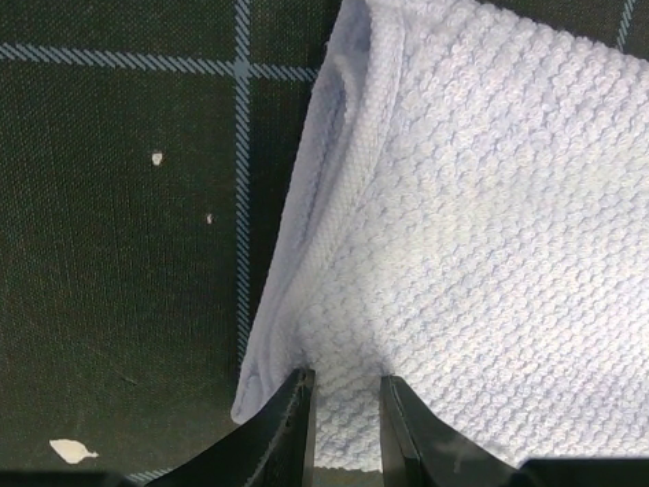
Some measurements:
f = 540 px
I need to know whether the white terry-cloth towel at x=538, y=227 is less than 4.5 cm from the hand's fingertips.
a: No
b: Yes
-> a
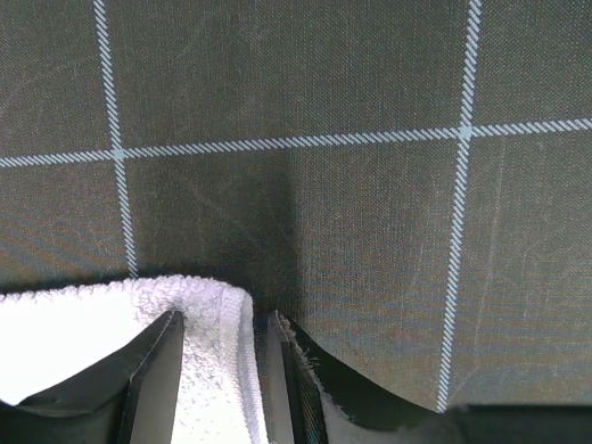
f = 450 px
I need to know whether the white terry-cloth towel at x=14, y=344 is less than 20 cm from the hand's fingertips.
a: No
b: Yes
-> b
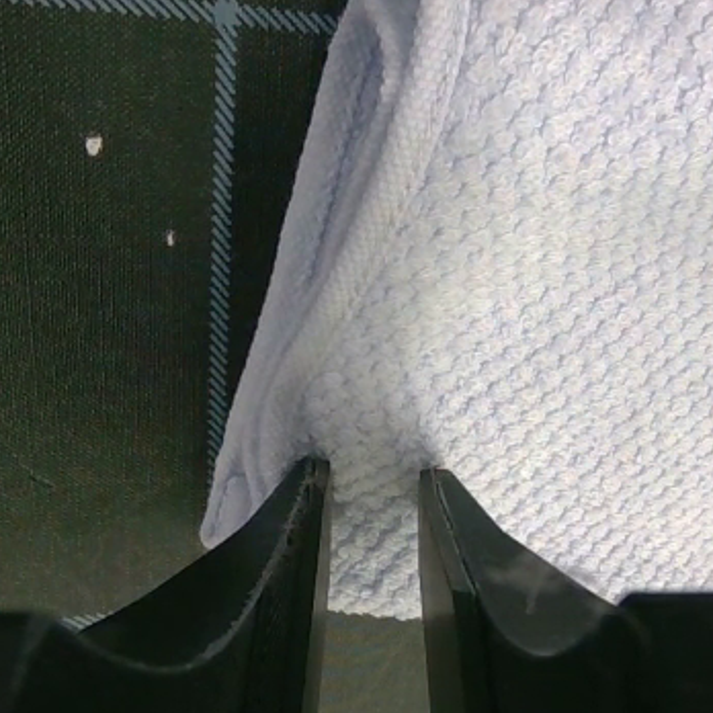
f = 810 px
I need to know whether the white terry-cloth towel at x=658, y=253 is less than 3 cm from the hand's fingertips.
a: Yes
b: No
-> b
